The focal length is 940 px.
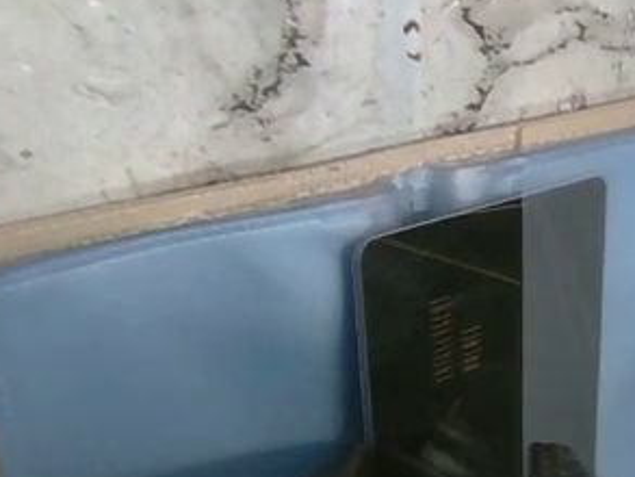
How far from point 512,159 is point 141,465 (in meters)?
0.077

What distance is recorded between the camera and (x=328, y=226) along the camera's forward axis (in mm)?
140

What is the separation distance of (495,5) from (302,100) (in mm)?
38

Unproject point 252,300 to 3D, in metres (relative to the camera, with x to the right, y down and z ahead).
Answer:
(-0.009, 0.009, 0.135)

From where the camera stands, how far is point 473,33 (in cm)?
15.2

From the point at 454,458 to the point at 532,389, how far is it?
0.066ft

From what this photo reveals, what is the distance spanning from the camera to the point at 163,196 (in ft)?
0.433

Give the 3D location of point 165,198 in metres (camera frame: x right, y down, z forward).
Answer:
(-0.019, -0.005, 0.132)

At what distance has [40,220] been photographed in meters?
0.125

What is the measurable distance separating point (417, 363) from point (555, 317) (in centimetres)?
3.2

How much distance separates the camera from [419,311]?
14.6 centimetres

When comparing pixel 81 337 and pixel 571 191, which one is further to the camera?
pixel 571 191

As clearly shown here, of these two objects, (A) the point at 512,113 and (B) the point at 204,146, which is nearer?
(B) the point at 204,146

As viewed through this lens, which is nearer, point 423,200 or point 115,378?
point 115,378

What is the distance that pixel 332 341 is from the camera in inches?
5.63

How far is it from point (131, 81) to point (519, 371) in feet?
0.261

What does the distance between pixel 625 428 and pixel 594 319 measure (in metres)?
0.029

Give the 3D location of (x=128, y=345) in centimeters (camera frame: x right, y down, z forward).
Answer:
(-2.4, 1.4, 12.8)

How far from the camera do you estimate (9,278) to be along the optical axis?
0.396ft

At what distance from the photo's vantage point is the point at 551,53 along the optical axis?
0.161 m

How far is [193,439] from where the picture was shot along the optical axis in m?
0.135
